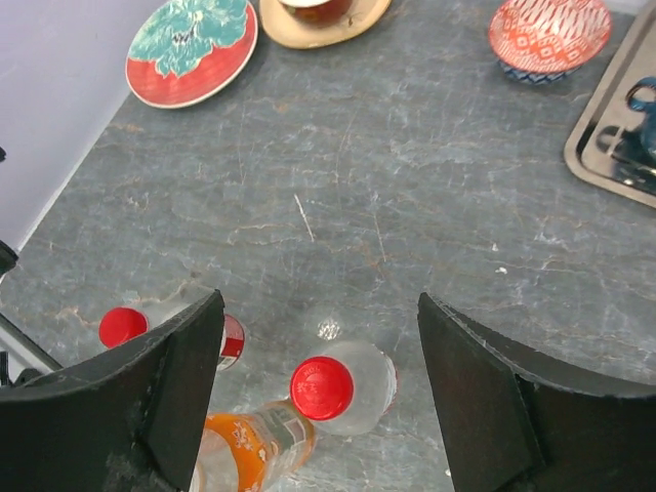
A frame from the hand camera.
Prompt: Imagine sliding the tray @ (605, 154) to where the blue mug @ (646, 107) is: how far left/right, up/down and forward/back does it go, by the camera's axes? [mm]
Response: Right by 24 mm; up by 42 mm; back by 24 mm.

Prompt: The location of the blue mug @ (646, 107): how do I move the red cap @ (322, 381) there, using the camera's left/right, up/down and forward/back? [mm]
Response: Right by 323 mm; up by 208 mm; forward by 196 mm.

